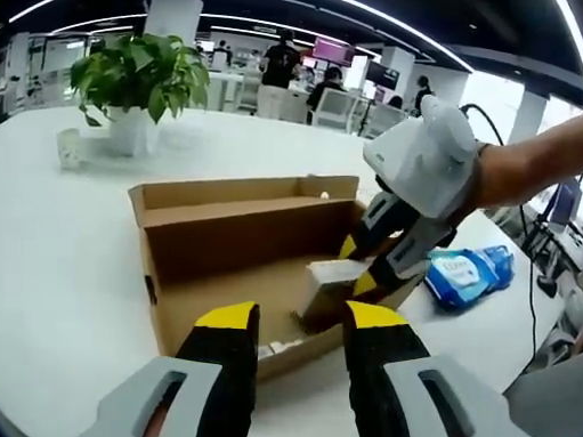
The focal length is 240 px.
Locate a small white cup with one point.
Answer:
[69,146]

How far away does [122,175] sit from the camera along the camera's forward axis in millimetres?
412

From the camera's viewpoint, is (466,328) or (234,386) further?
(466,328)

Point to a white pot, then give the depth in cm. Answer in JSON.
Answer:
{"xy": [132, 135], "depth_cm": 44.9}

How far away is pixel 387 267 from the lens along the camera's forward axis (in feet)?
0.664

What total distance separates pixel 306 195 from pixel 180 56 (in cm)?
45.1

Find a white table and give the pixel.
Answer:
(32, 269)

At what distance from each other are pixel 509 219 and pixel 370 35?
5.780 m

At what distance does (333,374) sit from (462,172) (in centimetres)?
22.3

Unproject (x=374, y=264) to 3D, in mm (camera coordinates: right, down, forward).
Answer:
(77, 44, 214)

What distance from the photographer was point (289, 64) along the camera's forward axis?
95.03 inches

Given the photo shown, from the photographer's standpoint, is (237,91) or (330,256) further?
(237,91)

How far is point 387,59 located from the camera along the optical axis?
16.673ft

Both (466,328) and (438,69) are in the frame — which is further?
(438,69)

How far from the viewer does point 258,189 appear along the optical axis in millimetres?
435

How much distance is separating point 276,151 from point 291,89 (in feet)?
8.175

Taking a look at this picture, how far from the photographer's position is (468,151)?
0.114 metres

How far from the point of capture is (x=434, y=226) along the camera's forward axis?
172 millimetres

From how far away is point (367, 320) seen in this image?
0.096 metres

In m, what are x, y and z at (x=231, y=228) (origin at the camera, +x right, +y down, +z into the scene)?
(-0.067, 0.012, 0.261)

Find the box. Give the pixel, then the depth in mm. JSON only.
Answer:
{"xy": [226, 235], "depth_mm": 264}
